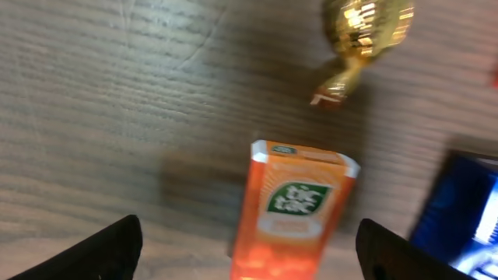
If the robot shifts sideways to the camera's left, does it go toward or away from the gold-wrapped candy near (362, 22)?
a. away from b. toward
a
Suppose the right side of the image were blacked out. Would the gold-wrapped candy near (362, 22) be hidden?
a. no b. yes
b
